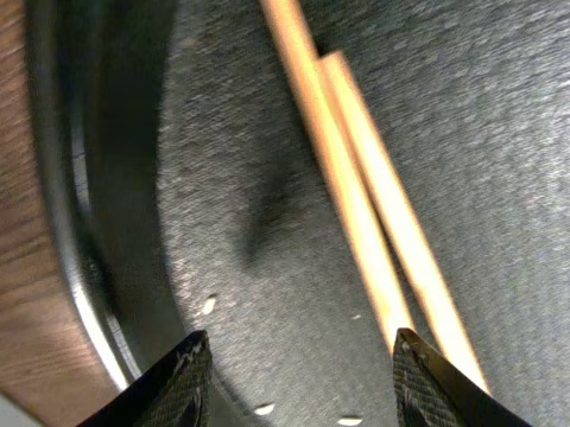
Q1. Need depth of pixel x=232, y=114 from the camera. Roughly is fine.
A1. 83 mm

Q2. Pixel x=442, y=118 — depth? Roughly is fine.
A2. 80 mm

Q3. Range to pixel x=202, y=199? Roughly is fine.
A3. 97 mm

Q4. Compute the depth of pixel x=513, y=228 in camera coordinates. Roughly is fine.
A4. 91 mm

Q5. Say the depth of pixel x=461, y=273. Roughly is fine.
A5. 100 mm

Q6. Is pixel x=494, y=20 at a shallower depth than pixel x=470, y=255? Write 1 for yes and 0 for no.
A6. 1

